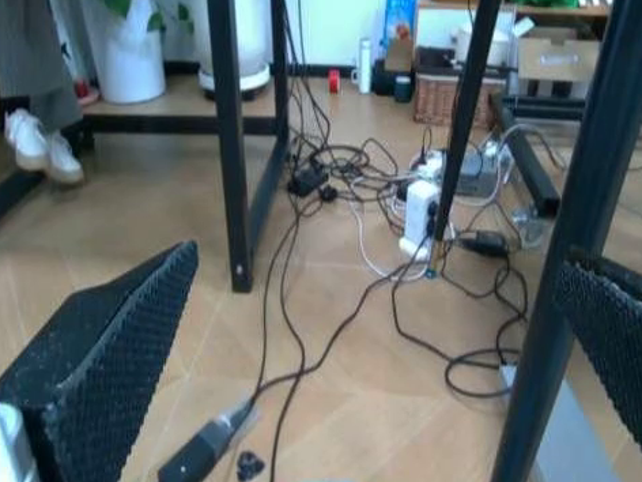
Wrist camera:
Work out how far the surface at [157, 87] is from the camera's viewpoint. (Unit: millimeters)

2471 millimeters

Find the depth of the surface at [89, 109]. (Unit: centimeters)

231.8 centimeters

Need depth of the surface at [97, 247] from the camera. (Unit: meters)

1.413 meters

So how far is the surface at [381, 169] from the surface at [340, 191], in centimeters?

23.3 centimeters

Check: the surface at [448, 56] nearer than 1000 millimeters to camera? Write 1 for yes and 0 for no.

0

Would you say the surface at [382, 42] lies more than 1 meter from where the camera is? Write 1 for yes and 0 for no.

1

